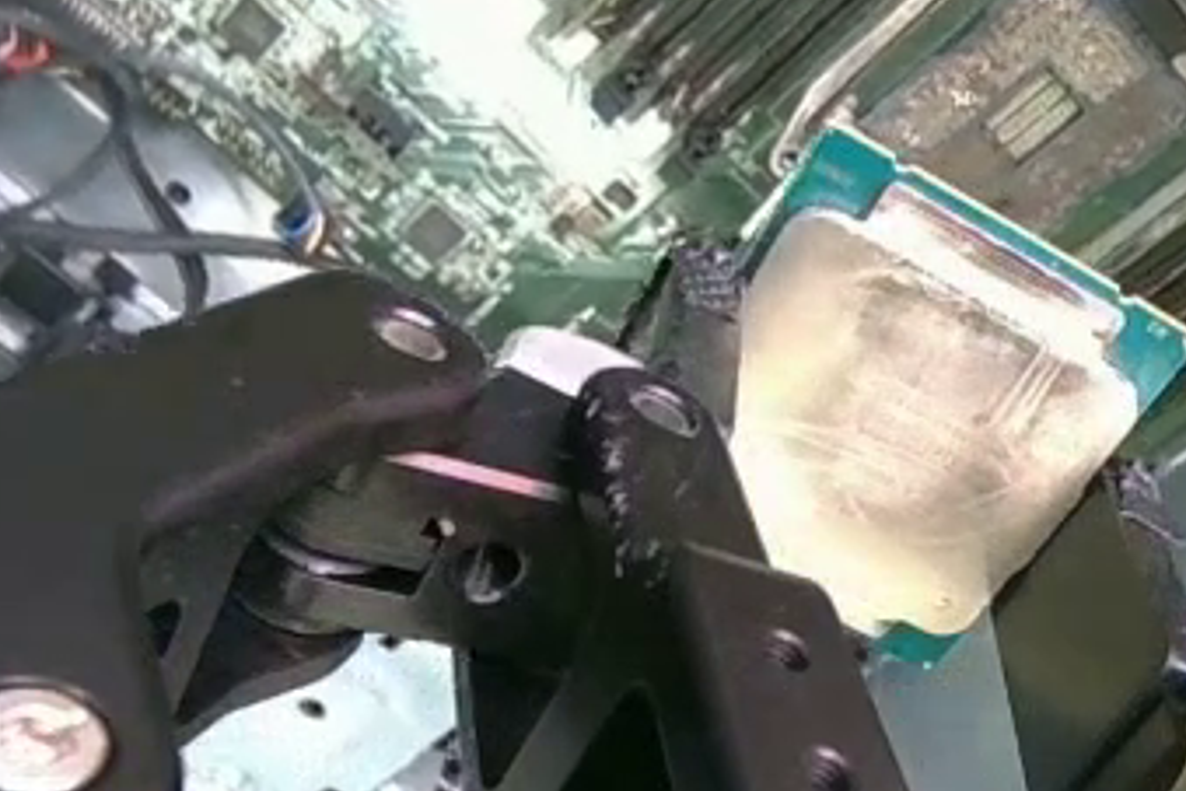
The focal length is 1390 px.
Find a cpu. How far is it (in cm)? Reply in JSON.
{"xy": [935, 383], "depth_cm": 14.2}
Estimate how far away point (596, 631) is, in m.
0.10
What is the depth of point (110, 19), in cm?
30.2
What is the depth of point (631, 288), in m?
0.34
